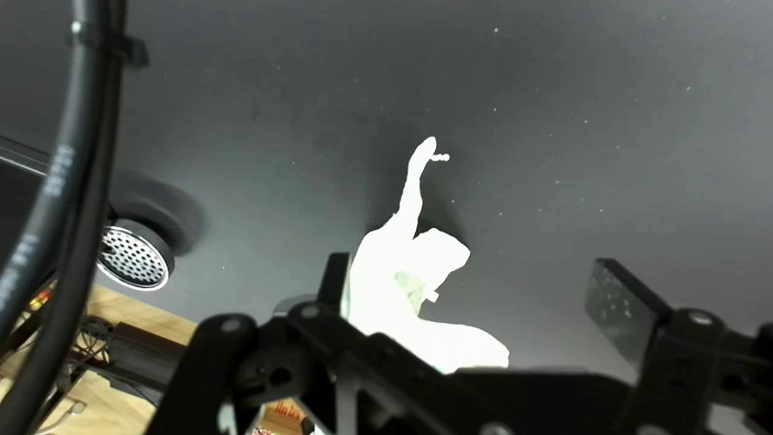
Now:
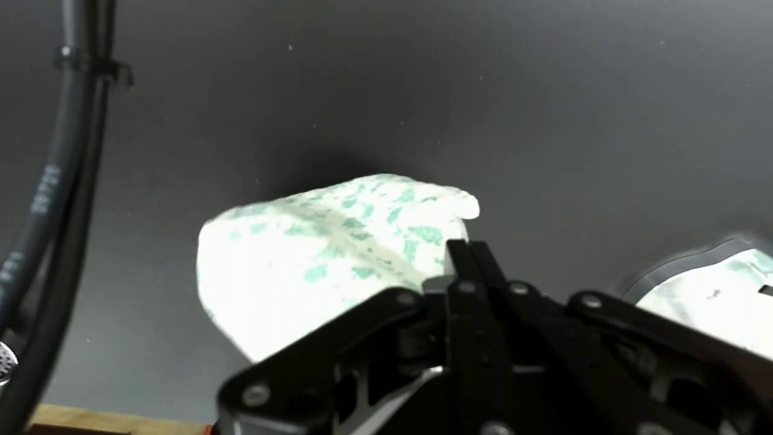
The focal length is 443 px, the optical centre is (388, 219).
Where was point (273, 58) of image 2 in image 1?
[477, 35]
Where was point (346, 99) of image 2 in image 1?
[536, 87]
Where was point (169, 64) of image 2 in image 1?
[375, 28]
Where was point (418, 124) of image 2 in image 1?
[603, 124]
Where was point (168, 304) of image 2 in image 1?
[302, 252]
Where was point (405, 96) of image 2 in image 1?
[599, 94]
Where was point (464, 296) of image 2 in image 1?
on the gripper
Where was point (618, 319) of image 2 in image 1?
on the gripper
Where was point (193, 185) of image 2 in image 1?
[360, 146]
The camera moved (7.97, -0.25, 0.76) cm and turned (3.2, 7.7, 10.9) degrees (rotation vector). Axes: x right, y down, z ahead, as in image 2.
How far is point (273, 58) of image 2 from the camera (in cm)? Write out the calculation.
Same point in image 1: (477, 35)
Lens distortion: small
With the camera's turn undone = (477, 35) rotated by (-3.2, -7.7, -10.9) degrees = (383, 58)
Shift in x = 383 - 273 = 110 px
Pixels from centre = 383 - 388 = -5 px
Depth = (focal length * move right - pixels from centre * move ahead) / shift = (443 * 7.97 - (-5) * 0.76) / 110 = (3530.71 - (-3.8)) / 110 = 3534.51 / 110 = 32.1 cm
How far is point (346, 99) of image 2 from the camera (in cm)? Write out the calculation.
Same point in image 1: (536, 87)
Lens distortion: small
With the camera's turn undone = (536, 87) rotated by (-3.2, -7.7, -10.9) degrees = (447, 98)
Shift in x = 447 - 346 = 101 px
Pixels from centre = 447 - 388 = 59 px
Depth = (focal length * move right - pixels from centre * move ahead) / shift = (443 * 7.97 - 59 * 0.76) / 101 = (3530.71 - 44.84) / 101 = 3485.87 / 101 = 34.5 cm
